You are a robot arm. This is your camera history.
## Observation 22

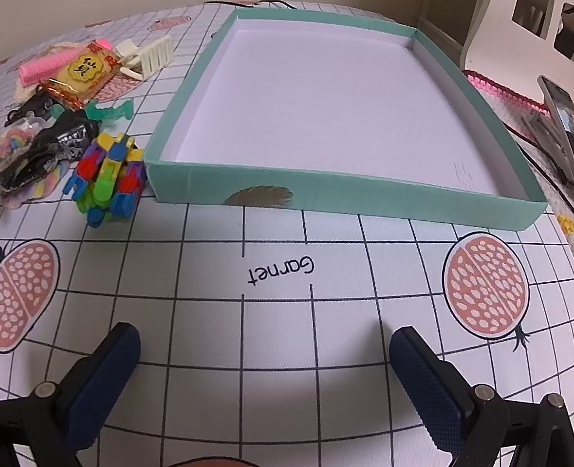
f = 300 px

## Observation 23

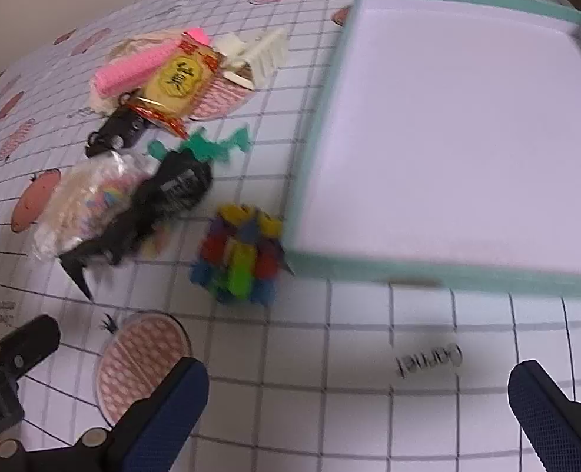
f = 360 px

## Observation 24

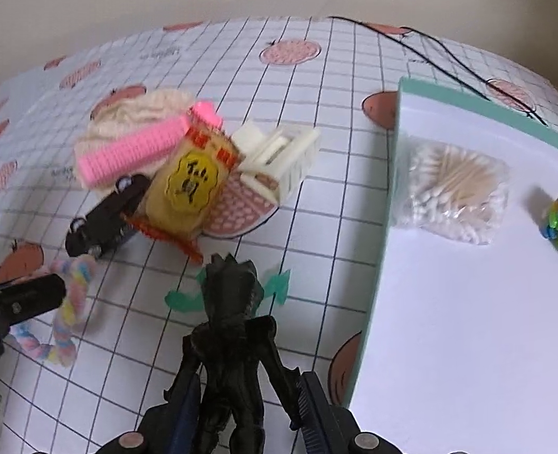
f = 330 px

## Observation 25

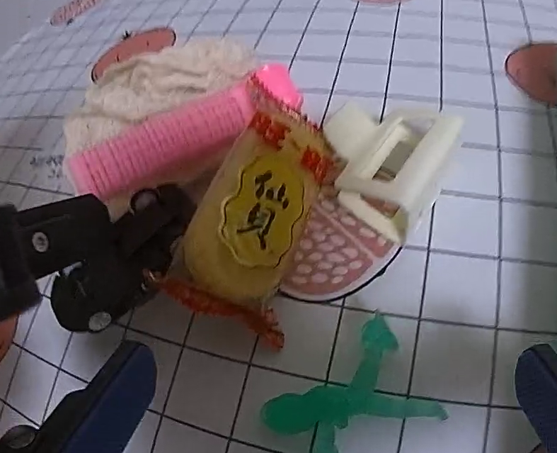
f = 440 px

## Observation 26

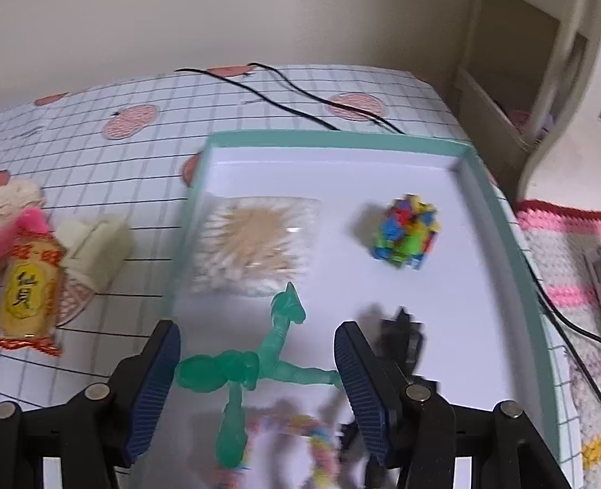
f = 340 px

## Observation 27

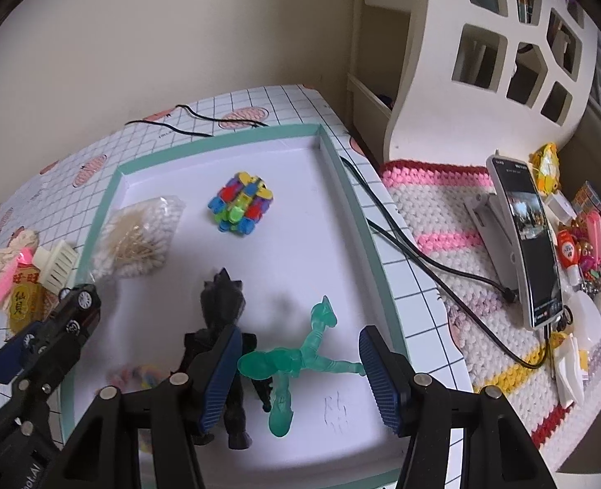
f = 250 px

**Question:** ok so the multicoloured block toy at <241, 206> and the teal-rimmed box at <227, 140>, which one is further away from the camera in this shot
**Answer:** the teal-rimmed box

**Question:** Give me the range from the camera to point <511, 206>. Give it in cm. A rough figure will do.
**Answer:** approximately 17 cm

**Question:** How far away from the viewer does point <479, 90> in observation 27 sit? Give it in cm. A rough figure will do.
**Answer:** approximately 19 cm

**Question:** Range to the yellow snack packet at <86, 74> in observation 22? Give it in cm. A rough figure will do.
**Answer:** approximately 19 cm

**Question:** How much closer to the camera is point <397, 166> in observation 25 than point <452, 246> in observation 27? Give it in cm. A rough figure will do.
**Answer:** 5 cm

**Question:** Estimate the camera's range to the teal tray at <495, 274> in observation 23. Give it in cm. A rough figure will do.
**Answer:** approximately 13 cm

